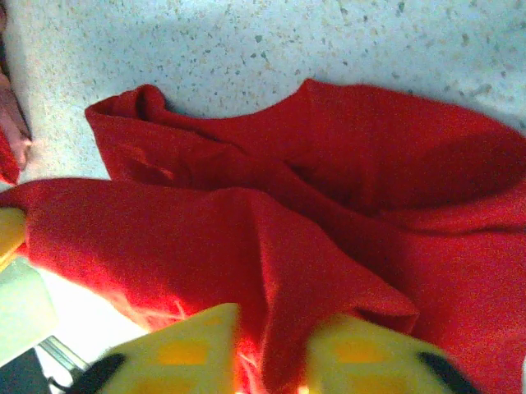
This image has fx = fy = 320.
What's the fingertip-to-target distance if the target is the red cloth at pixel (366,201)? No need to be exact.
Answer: 0.08 m.
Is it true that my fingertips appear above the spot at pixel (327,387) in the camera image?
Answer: Yes.
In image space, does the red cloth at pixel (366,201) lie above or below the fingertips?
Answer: Above.
